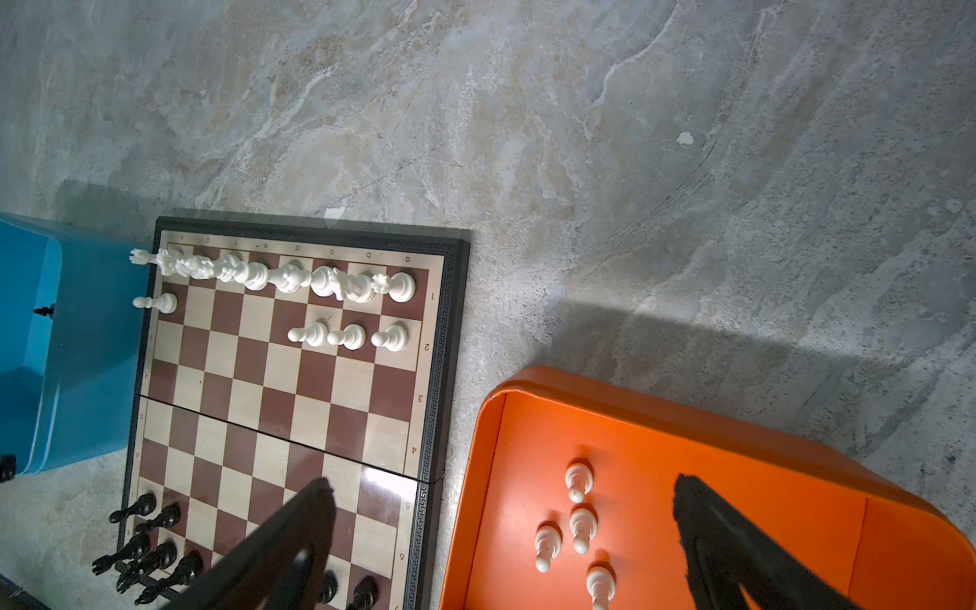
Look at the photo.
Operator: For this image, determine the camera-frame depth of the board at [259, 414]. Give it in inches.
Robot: 10.1 inches.
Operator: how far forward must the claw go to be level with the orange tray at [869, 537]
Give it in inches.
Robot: 1.3 inches.
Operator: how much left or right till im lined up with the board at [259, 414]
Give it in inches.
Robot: 7.0 inches to the left.
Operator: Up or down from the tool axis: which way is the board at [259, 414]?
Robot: Down.
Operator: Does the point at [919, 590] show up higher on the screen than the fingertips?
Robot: No.
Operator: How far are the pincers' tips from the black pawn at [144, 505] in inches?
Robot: 14.1 inches.
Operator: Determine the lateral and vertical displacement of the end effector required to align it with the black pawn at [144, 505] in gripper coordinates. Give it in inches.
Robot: 11.3 inches to the left, 6.9 inches down.
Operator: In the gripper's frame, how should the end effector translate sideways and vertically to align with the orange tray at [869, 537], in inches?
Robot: 6.8 inches to the right, 3.0 inches down.
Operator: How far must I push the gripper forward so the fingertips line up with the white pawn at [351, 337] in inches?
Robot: 5.1 inches.
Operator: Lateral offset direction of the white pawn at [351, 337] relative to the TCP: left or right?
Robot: Left.
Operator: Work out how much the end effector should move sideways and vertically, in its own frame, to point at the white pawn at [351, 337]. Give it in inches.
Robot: 3.7 inches to the left, 1.3 inches down.
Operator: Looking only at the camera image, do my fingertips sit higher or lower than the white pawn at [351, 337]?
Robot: Lower.
